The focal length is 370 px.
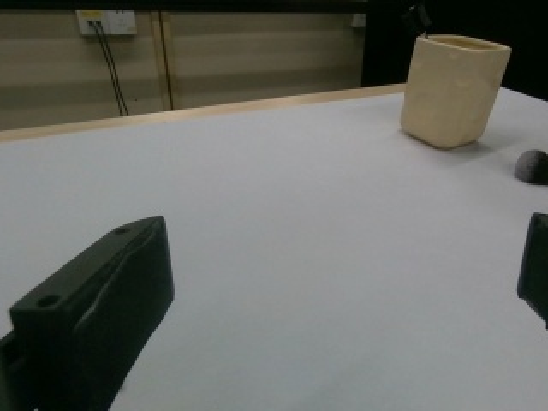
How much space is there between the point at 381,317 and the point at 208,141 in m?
0.270

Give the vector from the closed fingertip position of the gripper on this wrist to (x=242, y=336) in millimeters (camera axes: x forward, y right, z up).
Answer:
(88, -37, -62)

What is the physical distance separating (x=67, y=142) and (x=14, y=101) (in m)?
1.116

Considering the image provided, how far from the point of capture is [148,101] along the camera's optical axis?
58.69 inches

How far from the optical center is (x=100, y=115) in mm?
1417

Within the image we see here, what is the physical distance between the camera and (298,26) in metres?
1.610

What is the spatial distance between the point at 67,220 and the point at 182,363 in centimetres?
15.8

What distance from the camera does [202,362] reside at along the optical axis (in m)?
0.187

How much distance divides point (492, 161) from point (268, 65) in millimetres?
1401

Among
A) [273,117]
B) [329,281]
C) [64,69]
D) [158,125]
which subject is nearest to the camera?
[329,281]

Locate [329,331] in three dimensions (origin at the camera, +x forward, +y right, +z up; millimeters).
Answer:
(202, 31, -69)

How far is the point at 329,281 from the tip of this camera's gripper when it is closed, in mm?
128

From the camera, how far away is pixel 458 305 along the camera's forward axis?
0.711ft

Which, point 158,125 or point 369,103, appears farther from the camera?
point 369,103

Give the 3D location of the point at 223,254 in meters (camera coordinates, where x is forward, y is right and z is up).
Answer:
(0.254, -0.033, -0.033)

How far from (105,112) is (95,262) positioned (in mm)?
1508

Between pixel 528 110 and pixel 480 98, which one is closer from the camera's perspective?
pixel 480 98

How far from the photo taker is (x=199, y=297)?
22.2 cm

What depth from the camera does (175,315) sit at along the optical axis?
21.1 centimetres

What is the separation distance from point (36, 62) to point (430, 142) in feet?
4.289

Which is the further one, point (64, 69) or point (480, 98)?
point (64, 69)

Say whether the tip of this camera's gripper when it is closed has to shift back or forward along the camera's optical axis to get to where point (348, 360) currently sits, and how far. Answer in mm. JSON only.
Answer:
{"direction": "forward", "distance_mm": 75}

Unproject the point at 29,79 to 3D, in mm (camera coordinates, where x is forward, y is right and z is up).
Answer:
(1262, -778, 404)

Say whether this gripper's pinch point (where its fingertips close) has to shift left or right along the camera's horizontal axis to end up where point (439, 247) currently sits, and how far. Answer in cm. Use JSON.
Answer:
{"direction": "right", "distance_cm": 10.1}

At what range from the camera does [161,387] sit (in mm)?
177

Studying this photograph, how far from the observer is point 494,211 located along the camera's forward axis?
0.302 metres

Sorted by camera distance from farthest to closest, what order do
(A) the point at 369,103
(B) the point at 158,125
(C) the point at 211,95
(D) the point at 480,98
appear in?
(C) the point at 211,95, (A) the point at 369,103, (B) the point at 158,125, (D) the point at 480,98
